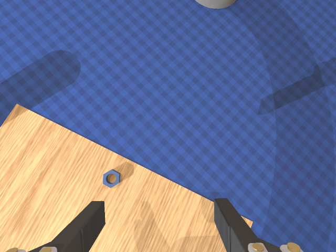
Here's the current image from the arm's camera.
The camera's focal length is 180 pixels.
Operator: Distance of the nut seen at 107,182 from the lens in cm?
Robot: Around 22.8cm
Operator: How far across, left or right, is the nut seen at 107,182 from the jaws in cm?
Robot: Left 6.9cm
